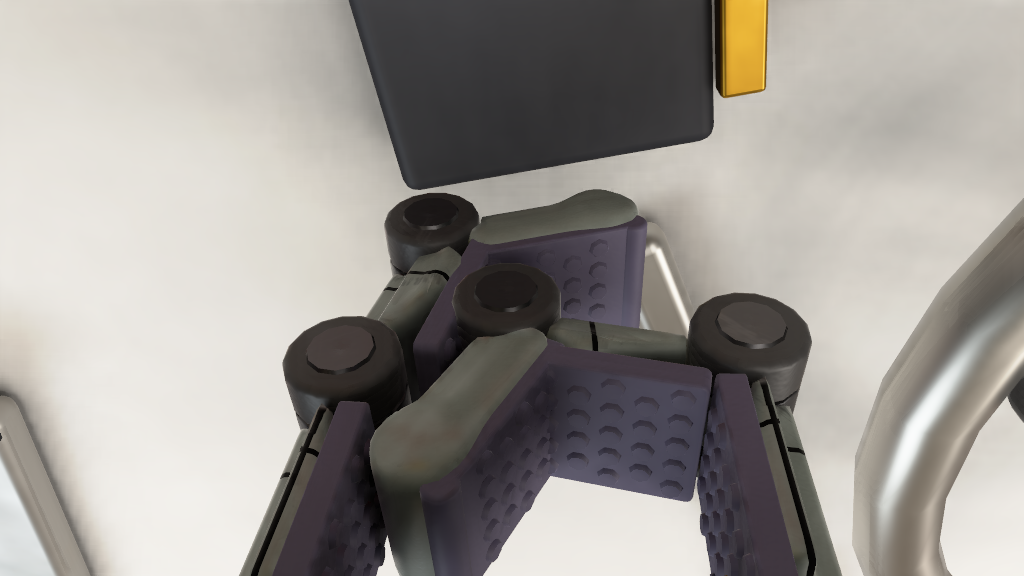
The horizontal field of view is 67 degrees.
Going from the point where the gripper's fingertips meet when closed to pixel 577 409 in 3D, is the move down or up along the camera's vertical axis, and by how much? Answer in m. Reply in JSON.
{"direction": "down", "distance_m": 0.027}

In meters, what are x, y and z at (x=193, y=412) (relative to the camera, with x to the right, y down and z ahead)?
(-0.086, 0.034, 0.208)

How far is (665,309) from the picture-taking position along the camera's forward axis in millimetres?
178

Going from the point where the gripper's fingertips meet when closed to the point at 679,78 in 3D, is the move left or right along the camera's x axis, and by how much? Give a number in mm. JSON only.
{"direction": "right", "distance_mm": 32}

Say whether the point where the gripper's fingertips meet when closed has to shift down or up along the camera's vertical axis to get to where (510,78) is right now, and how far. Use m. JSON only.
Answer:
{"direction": "up", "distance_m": 0.025}

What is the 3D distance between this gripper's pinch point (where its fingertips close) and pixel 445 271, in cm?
3.2

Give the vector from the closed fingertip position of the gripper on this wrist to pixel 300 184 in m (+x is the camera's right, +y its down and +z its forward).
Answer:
(-0.043, -0.010, 0.027)

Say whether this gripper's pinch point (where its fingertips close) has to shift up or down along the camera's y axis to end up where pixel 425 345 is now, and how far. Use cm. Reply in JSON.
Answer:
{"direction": "down", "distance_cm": 1.9}

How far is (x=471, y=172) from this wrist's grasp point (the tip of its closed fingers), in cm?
1.3

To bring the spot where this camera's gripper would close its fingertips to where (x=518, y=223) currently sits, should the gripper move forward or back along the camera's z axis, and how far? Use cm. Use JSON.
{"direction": "back", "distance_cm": 2.2}

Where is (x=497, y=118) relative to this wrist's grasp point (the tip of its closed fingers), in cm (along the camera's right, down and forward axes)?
(0.0, -1.9, -0.1)

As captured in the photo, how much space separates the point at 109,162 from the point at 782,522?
14.9cm

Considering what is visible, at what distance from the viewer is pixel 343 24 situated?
0.477 feet

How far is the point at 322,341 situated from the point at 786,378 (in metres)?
0.057

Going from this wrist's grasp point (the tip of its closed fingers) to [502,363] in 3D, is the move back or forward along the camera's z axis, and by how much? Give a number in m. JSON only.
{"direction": "back", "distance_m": 0.046}

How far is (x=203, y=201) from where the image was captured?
0.550 ft

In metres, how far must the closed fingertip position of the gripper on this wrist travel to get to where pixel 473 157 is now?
0.014

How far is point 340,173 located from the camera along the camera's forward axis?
6.49 inches

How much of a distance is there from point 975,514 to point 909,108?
0.157 metres

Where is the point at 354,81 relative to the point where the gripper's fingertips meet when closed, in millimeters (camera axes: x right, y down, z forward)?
(-28, -29, 13)
